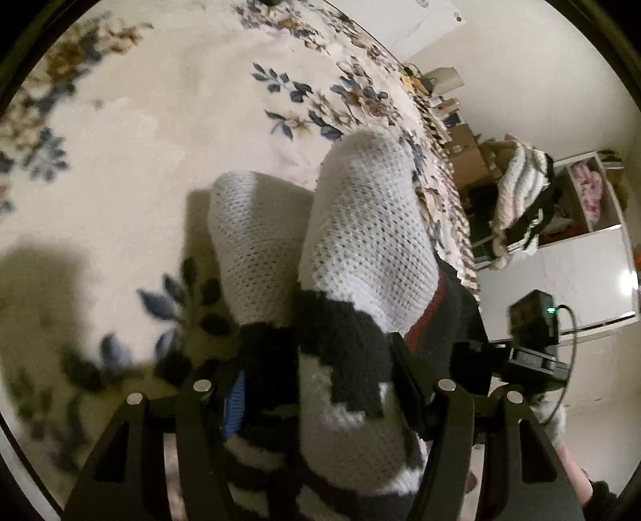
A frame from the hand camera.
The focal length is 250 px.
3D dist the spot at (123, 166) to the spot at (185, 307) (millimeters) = 83
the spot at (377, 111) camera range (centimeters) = 34
